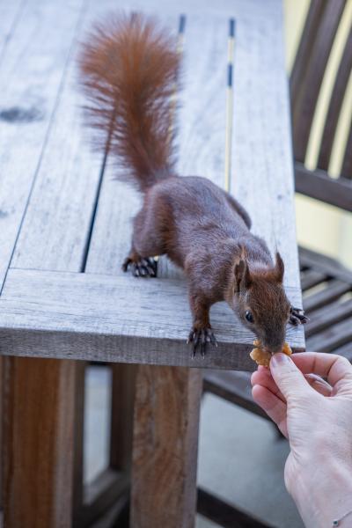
### please estimate depth for the red squirrel near (174, 199)
(in millimetres) A rough figure will do.
roughly 1058 mm

